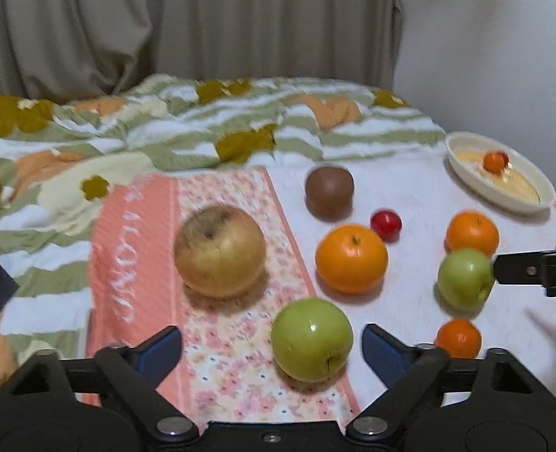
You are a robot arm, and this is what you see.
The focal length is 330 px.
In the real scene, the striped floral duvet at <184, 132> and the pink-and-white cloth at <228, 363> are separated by 757 mm, point to point.
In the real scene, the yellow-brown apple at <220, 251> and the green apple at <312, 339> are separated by 86 mm, point to point.
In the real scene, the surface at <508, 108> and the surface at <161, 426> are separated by 1217 mm, point to point.
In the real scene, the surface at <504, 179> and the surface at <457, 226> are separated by 254 mm, point to point.
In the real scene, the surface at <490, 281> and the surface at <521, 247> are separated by 150 mm, point to point.
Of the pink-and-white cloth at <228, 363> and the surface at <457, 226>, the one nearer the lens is the pink-and-white cloth at <228, 363>.
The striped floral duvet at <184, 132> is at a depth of 851 mm.
